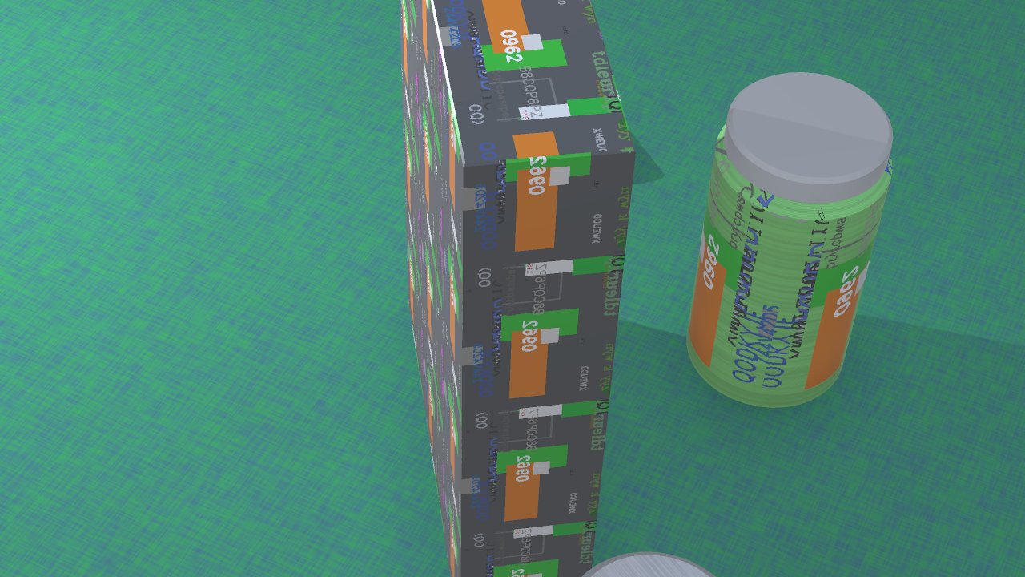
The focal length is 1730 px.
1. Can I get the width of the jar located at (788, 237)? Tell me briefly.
Approximately 7.5 centimetres.
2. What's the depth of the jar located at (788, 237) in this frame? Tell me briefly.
Approximately 73.9 centimetres.
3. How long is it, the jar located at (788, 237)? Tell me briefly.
Maybe 16.3 centimetres.
